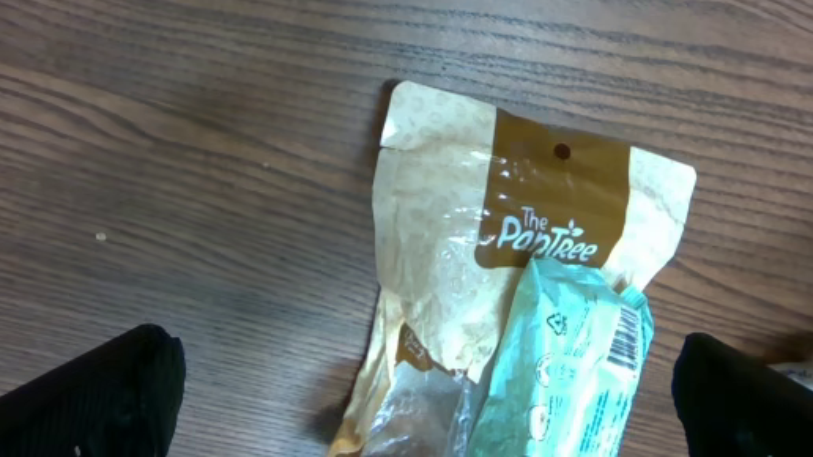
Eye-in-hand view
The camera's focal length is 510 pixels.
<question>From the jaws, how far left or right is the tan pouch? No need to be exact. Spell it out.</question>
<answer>right three centimetres</answer>
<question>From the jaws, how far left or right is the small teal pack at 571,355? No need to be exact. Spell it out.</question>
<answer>right six centimetres</answer>
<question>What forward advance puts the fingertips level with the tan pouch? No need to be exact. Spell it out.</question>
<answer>eleven centimetres</answer>
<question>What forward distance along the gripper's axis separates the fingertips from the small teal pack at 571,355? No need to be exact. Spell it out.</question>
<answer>eight centimetres</answer>
